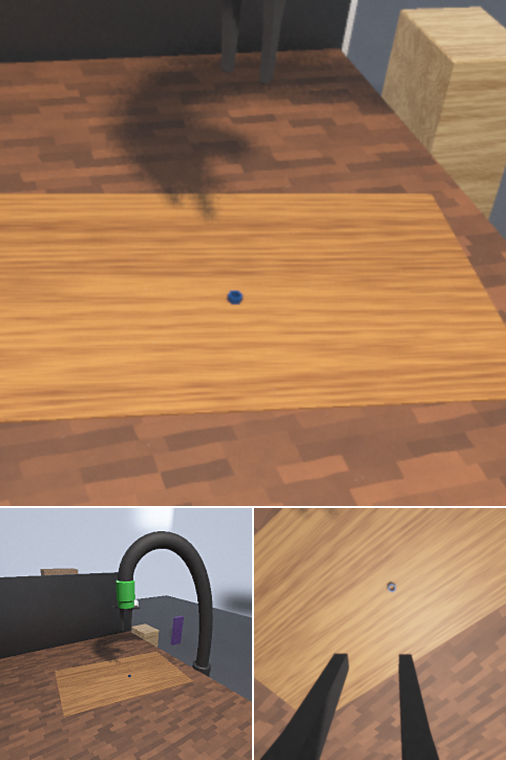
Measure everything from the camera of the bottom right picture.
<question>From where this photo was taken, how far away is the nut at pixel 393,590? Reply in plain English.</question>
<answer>The distance between the lens and the nut at pixel 393,590 is 31.2 centimeters.</answer>
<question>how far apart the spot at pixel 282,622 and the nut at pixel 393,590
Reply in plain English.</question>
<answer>The spot at pixel 282,622 and the nut at pixel 393,590 sit about 19.9 centimeters from each other.</answer>
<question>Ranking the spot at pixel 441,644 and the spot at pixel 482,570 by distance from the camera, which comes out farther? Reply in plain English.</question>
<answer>For the spot at pixel 441,644 versus the spot at pixel 482,570, the deeper object is the spot at pixel 441,644.</answer>
